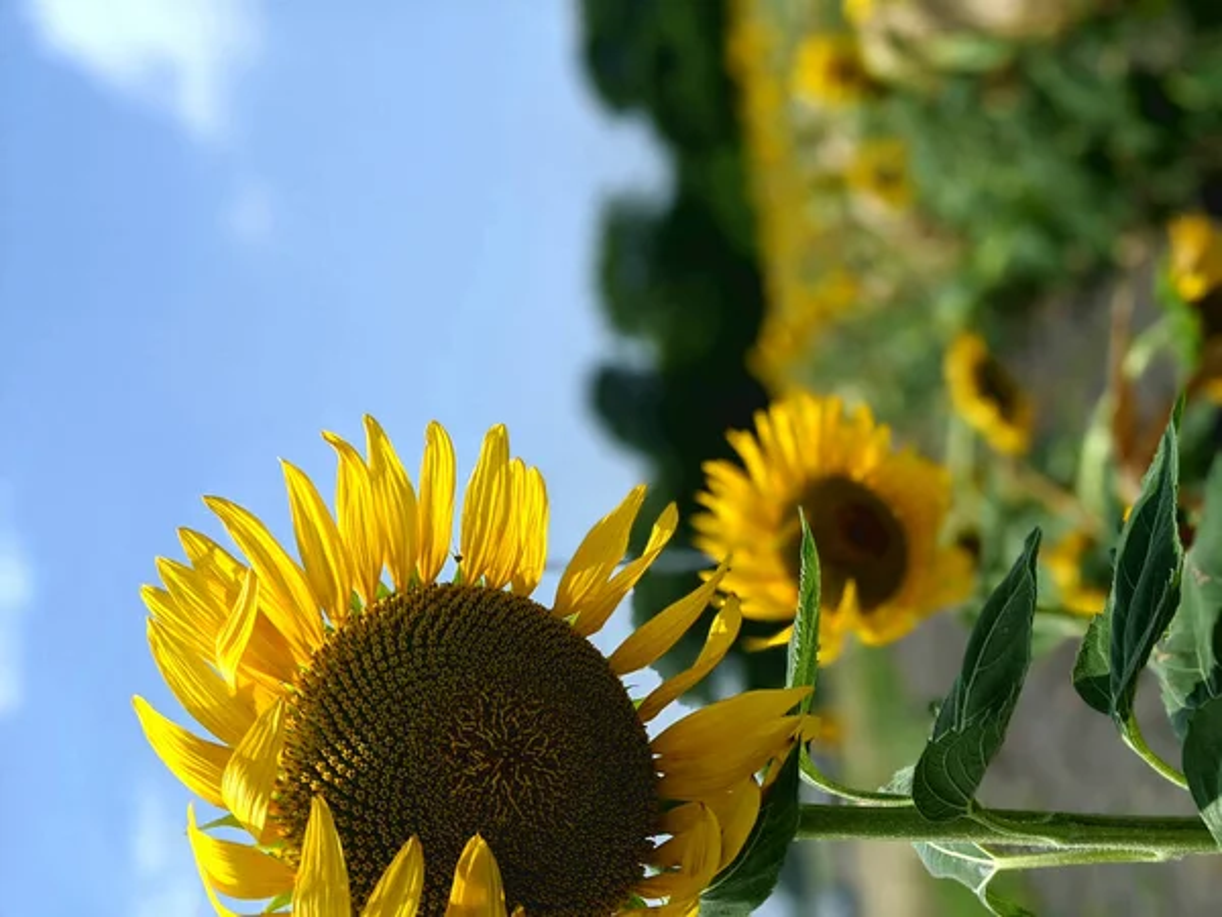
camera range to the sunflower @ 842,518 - 1.335 meters.
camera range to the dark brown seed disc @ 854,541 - 1.325 meters.
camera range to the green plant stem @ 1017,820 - 0.880 meters.
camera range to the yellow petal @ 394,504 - 0.945 meters.
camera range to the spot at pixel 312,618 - 0.924 meters.
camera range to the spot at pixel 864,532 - 1.337 meters.
